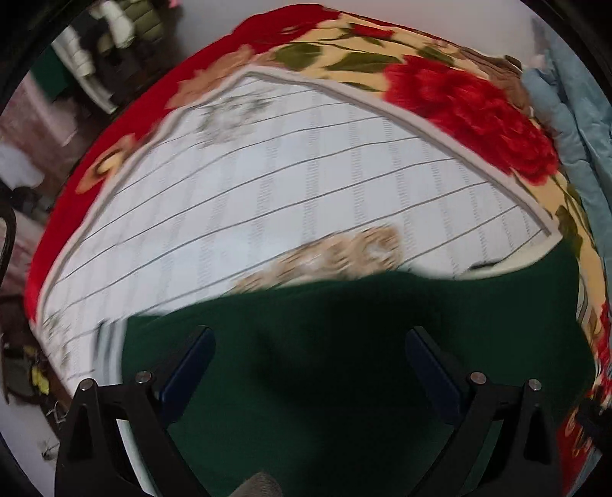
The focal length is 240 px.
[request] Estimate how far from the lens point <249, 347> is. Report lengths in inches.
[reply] 7.5 in
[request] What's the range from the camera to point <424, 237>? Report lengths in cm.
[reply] 23.5 cm
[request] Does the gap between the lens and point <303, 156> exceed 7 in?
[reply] Yes
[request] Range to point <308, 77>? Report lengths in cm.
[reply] 36.0 cm
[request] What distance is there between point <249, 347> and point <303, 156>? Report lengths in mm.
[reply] 226 mm
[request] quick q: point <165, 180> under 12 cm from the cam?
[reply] No
